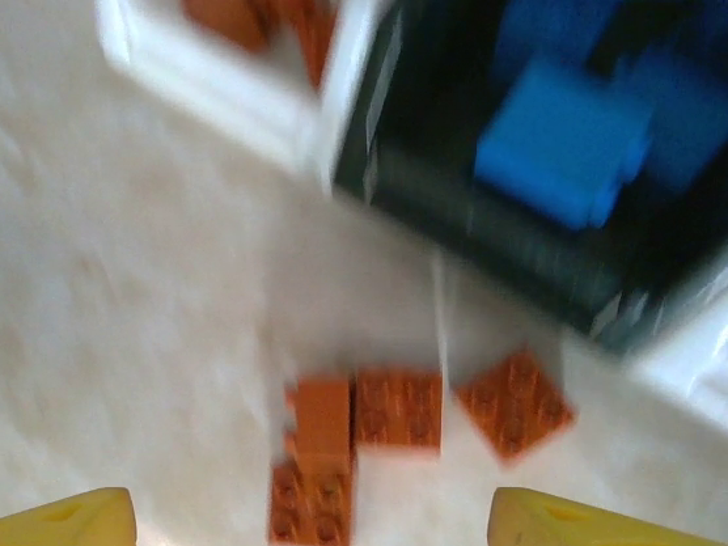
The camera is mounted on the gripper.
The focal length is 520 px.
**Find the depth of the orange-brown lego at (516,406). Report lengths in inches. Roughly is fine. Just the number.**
7

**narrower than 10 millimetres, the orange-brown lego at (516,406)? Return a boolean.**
false

